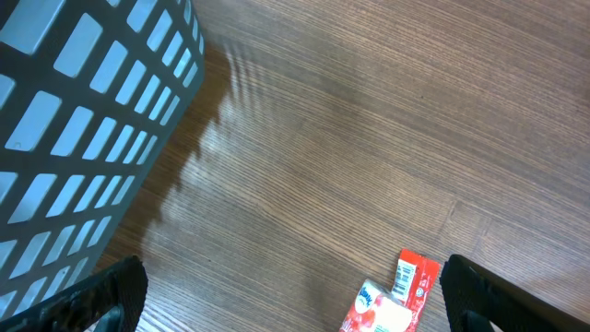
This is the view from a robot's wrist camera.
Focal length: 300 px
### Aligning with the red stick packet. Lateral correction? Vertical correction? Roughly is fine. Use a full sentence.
To center the red stick packet on the tool axis, the gripper moves 11 cm to the right and 13 cm down.

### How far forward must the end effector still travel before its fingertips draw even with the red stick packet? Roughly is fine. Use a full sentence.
Moving straight along its axis, the tool tip reaches the level of the red stick packet after 13 cm.

